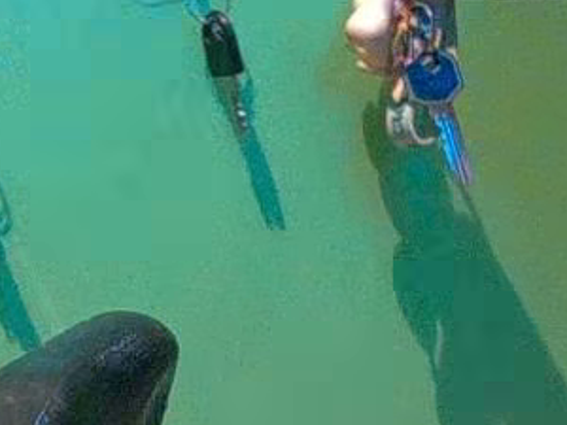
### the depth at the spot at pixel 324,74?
Approximately 31.5cm.

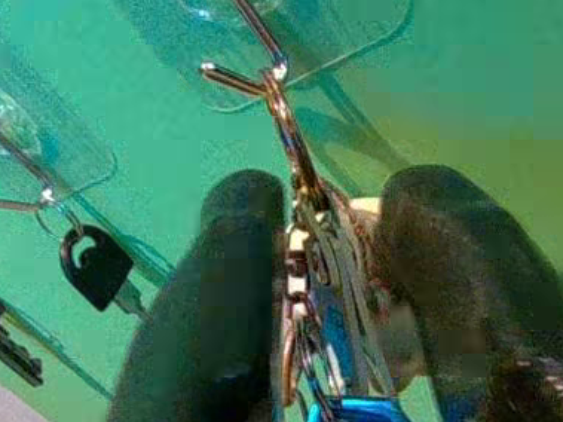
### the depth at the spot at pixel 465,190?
Approximately 9.3cm.

